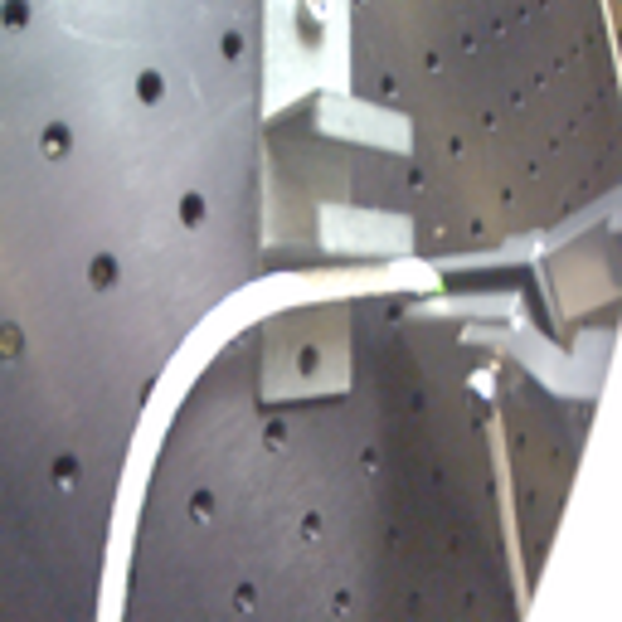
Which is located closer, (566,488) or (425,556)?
(425,556)

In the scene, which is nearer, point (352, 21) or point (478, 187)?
point (352, 21)

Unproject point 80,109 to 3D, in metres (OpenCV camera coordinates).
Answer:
(-0.054, -0.036, 0.106)

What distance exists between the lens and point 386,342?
162 millimetres

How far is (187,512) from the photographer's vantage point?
0.124 meters

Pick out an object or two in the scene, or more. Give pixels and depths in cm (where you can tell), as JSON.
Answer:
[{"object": "notched fixture", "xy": [318, 221], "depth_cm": 11.4}, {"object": "cable", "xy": [187, 357]}]

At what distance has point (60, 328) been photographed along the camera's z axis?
10.5 cm

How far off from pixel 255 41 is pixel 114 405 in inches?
3.19

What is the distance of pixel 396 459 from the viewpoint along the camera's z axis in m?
0.166

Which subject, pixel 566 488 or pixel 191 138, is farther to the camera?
pixel 566 488

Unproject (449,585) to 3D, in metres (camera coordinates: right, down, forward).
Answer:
(0.053, 0.080, 0.186)

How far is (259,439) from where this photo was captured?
13.6cm

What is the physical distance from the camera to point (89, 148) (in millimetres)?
107

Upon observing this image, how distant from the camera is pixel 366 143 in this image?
12.1 centimetres

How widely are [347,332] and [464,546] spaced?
0.303ft

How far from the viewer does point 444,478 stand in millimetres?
181

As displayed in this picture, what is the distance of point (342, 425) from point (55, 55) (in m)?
0.110

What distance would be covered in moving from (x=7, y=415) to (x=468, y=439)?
0.517 feet
